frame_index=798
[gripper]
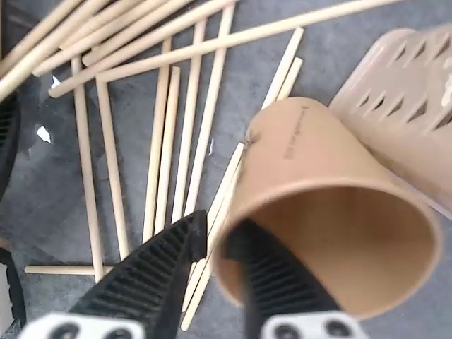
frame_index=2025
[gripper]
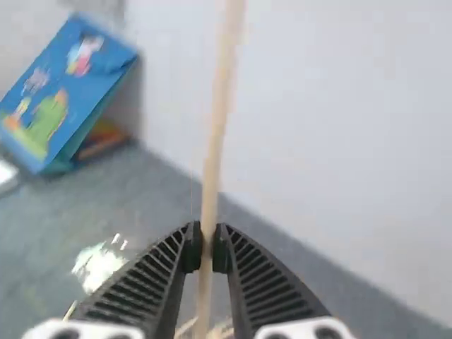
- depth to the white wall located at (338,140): 451 millimetres
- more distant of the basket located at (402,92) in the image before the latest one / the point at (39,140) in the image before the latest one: The point at (39,140) in the image before the latest one
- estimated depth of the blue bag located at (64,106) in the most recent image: 591 millimetres
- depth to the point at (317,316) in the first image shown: 77 millimetres
